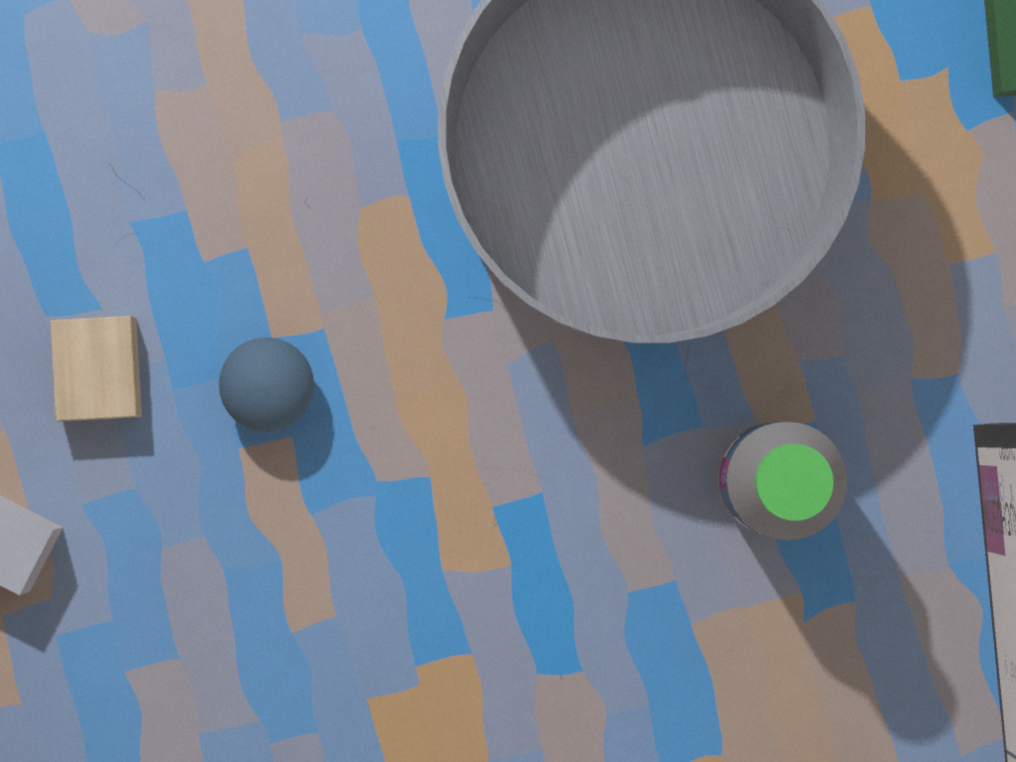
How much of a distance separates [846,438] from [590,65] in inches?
7.54

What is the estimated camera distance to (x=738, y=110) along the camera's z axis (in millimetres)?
1427

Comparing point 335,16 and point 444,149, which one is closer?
point 444,149

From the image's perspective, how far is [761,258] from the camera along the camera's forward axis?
142.6 cm

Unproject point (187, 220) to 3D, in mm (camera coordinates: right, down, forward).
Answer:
(-136, -68, 1430)

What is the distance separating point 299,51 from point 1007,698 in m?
0.405

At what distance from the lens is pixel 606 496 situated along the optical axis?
142.9 cm

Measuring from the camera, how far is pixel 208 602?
1.428 m

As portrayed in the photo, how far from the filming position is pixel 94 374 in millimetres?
1407

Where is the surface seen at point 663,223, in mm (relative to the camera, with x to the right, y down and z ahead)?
(66, -67, 1426)

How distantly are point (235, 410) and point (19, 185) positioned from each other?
13.8cm

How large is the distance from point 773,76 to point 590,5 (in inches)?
3.27

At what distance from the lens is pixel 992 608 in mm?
1339

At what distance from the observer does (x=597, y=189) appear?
1.427 m

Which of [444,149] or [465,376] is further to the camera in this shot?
[465,376]

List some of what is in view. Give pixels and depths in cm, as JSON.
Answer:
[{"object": "ball", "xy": [266, 384], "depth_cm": 138.9}]

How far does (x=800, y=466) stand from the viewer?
131.9cm
